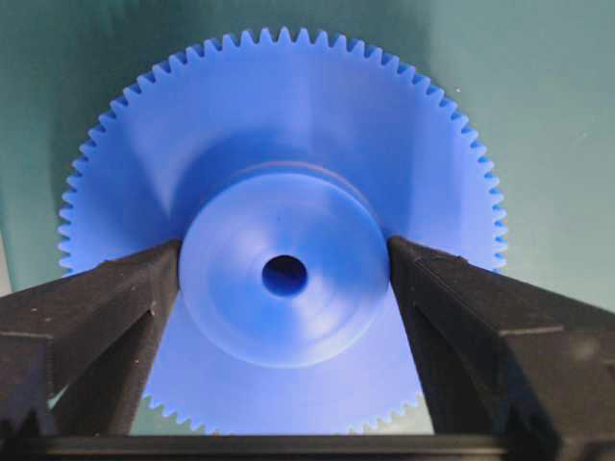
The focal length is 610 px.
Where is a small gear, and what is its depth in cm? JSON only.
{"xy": [283, 279], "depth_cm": 17.4}
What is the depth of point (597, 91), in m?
0.184
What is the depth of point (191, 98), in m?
0.164
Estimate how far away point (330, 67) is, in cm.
16.4
